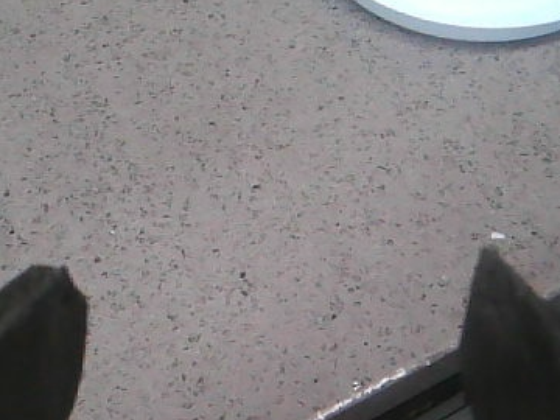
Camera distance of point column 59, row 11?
about 387 mm
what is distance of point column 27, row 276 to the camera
about 107 mm
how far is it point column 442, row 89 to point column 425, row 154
about 38 mm
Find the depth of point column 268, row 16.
about 379 mm
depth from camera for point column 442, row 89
about 351 mm
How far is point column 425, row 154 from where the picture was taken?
about 333 mm
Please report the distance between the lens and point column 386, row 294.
about 301 mm
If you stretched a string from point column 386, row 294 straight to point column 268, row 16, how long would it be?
about 159 mm
